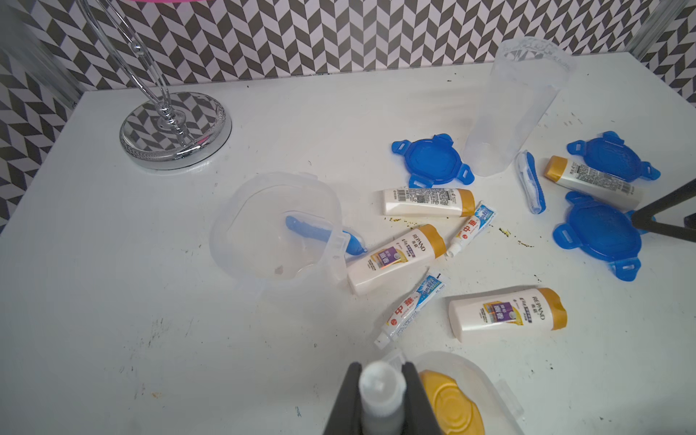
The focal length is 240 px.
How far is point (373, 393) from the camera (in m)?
0.069
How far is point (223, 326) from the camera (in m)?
0.258
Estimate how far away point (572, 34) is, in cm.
53.8
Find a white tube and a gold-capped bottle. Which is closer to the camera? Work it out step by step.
White tube: at (383, 396), depth: about 6.9 cm
Gold-capped bottle: at (450, 408), depth: about 12.6 cm
Comparison: 6.9 < 12.6
Closer: white tube
